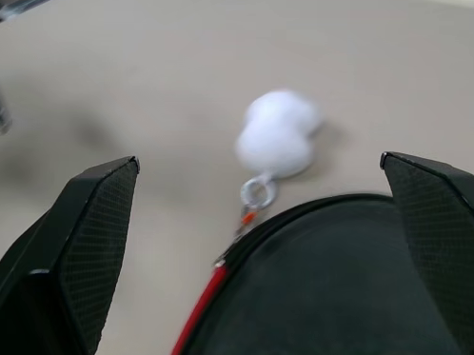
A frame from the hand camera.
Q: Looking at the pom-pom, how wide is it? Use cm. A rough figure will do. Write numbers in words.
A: Six centimetres
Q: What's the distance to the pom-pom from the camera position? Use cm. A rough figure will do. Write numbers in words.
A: Twenty-nine centimetres
